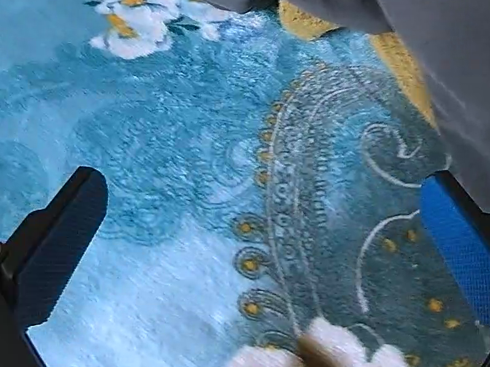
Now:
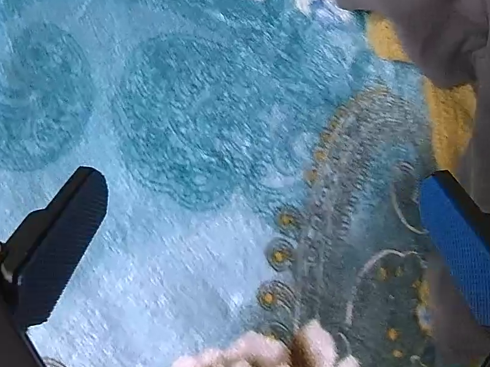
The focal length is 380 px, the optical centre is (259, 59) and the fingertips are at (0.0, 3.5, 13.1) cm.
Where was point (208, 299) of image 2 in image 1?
[187, 323]
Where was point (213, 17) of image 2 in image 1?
[129, 81]
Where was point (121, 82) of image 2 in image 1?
[66, 163]
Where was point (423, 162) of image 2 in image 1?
[400, 115]
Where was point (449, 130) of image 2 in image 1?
[411, 69]
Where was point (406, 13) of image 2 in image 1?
out of view
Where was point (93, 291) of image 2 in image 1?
[84, 339]
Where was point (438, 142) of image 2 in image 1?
[407, 87]
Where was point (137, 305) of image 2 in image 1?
[123, 343]
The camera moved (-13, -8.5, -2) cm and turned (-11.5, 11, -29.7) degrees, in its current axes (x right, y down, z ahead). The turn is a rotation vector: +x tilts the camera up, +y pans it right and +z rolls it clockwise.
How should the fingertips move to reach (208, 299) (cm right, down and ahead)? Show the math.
Match in image 1: (187, 323)
Lens distortion: too large to triangulate
Depth ≈ 19.0 cm
Right of the camera ≈ -3.0 cm
Down from the camera ≈ 14.2 cm
From the fingertips = (right, down, depth) - fingertips = (-3.0, 14.2, 19.0) - (0.0, 3.5, 13.1) = (-3.0, 10.7, 5.9) cm
Between the fingers? no
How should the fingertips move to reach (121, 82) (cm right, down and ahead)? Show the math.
Match in image 1: (66, 163)
Lens distortion: too large to triangulate
Depth ≈ 22.0 cm
Right of the camera ≈ -8.3 cm
Down from the camera ≈ 1.4 cm
From the fingertips = (right, down, depth) - fingertips = (-8.3, 1.4, 22.0) - (0.0, 3.5, 13.1) = (-8.3, -2.1, 8.9) cm
Between the fingers? no
